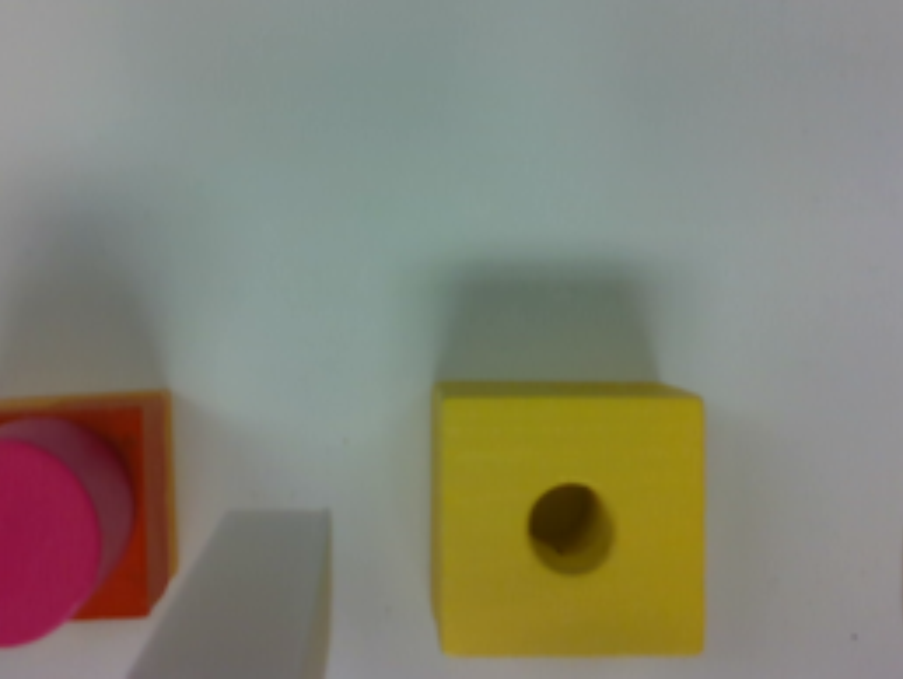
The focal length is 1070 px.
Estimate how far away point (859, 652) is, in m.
0.23
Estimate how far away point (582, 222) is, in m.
0.23
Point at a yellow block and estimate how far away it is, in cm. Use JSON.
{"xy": [568, 484], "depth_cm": 22.2}
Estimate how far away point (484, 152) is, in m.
0.23
